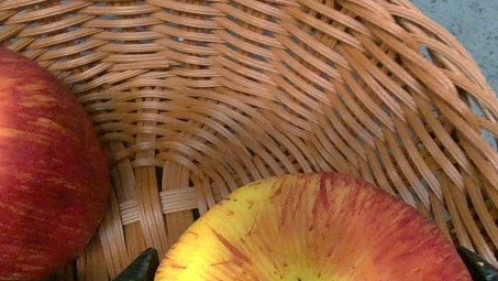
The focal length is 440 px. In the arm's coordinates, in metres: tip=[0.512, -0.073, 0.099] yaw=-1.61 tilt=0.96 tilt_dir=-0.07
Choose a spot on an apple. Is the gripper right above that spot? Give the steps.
Apple: pixel (321, 266)
Where the gripper would land: (297, 255)
Gap right in the image ≈ 0.000 m
Gap up in the image ≈ -0.008 m
Image right, in the arm's axes = (cos(yaw), sin(yaw)) = (cos(-1.61), sin(-1.61)) = (-0.039, -0.999)
Image up, in the arm's axes = (-sin(yaw), cos(yaw)) = (0.999, -0.039)
Move = gap right × image right + gap up × image up = 0.000 × (-0.039, -0.999) + (-0.008) × (0.999, -0.039) = (-0.008, 0.000) m
Target = tip + move = (0.512, -0.073) + (-0.008, 0.000) = (0.504, -0.073) m
Distance to move = √((-0.008)² + 0.000²) = 0.008 m
Lined up (within 0.02 m)? 0.008 < 0.02, so yes
